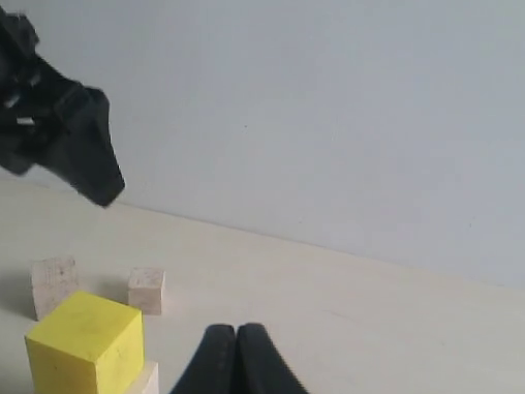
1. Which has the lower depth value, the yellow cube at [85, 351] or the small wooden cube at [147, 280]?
the yellow cube
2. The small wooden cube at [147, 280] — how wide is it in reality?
3.9 centimeters
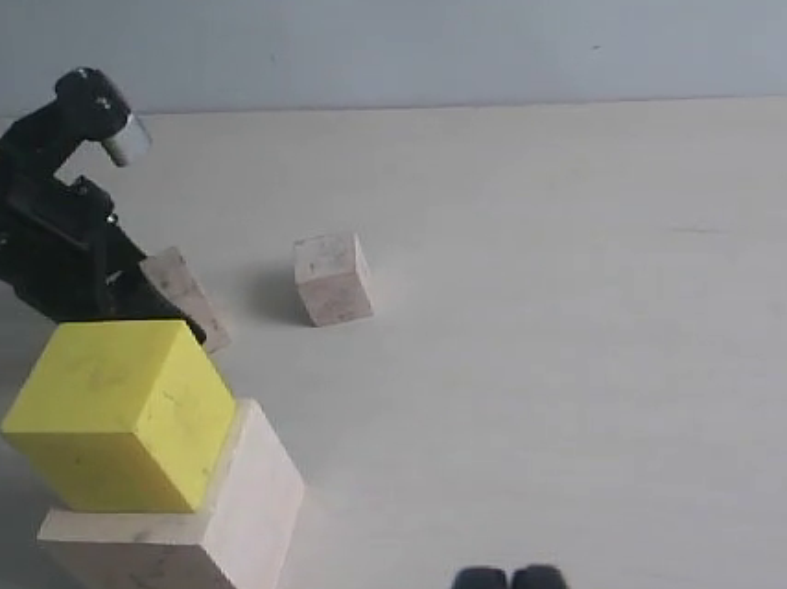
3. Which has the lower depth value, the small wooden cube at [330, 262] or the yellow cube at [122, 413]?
the yellow cube
